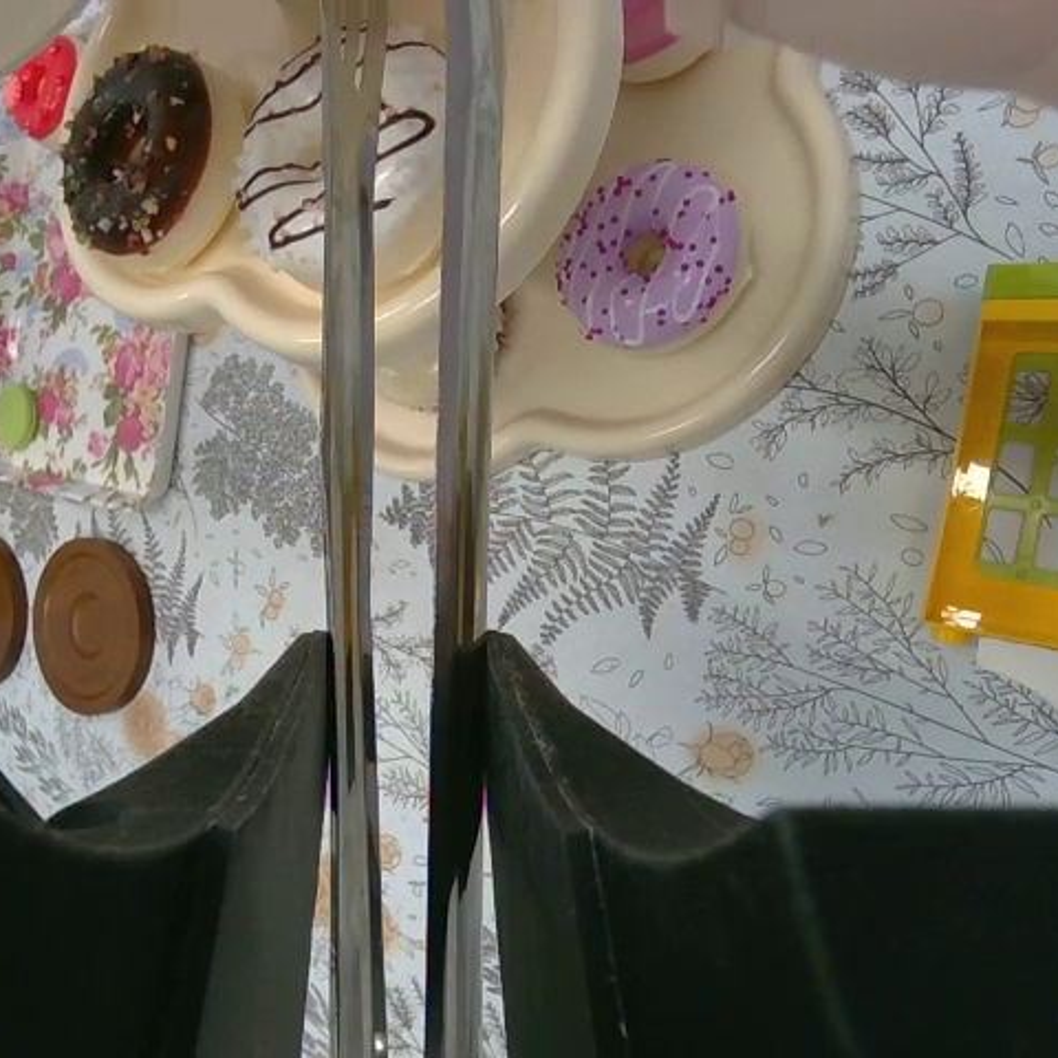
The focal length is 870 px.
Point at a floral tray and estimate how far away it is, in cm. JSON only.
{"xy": [104, 373], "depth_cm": 53.8}
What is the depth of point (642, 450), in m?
0.33
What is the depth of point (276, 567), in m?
0.46
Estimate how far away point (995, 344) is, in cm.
26.4
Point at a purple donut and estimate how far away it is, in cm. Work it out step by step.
Location: (668, 199)
Edge pixels: (650, 164), (650, 347)
Apparent span = 347 - 164 = 183 px
Physical span ≈ 6.4 cm
Depth = focal length × physical span / apparent span = 870 × 6.4 / 183 = 30.4 cm
